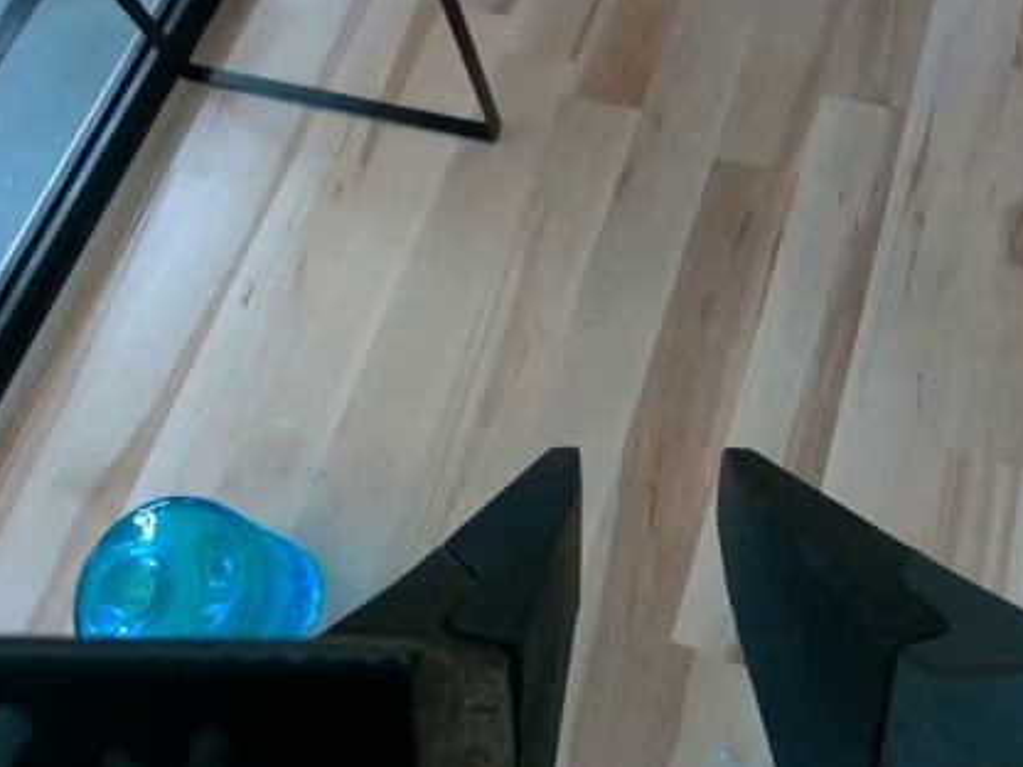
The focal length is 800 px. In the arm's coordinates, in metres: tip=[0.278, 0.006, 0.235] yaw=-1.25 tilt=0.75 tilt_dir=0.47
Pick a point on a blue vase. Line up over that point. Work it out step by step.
Blue vase: at (193, 574)
Going straight down, the gripper lands at: (692, 614)
Gap right in the image ≈ -0.173 m
Gap up in the image ≈ 0.009 m
Image right, in the arm's axes = (cos(yaw), sin(yaw)) = (cos(-1.25), sin(-1.25)) = (0.315, -0.949)
Image up, in the arm's axes = (-sin(yaw), cos(yaw)) = (0.949, 0.315)
Move = gap right * image right + gap up * image up = -0.173 * (0.315, -0.949) + 0.009 * (0.949, 0.315) = (-0.046, 0.167) m
Target = tip + move = (0.278, 0.006) + (-0.046, 0.167) = (0.232, 0.173) m
Distance to move = sqrt((-0.046)^2 + 0.167^2) = 0.173 m
Lined up to begin with (within 0.02 m)? 0.173 >= 0.02, so no
